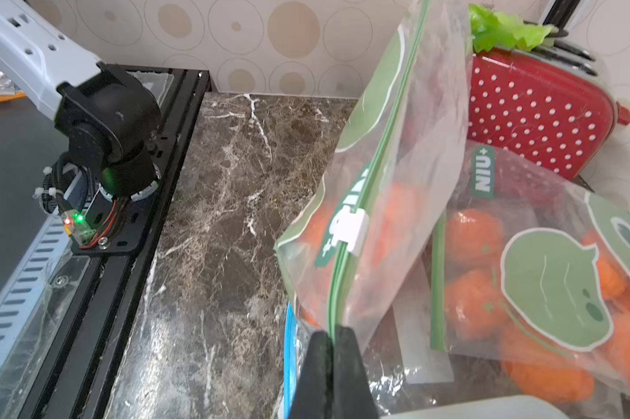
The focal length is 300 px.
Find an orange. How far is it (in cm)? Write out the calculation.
Pixel: (477, 315)
Opposite edges: (447, 319), (500, 293)
Apparent size = √((500 - 447)² + (319 - 293)²) = 59 px
True size ≈ 5.7 cm
Depth = focal length · true size / apparent size = 300 · 5.7 / 59 = 29.0 cm
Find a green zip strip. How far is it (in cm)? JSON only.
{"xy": [438, 276], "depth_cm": 31.5}
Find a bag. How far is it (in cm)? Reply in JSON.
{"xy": [563, 294], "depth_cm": 29.0}
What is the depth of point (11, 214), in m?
0.361
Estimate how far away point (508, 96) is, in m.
0.410
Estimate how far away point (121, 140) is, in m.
0.307
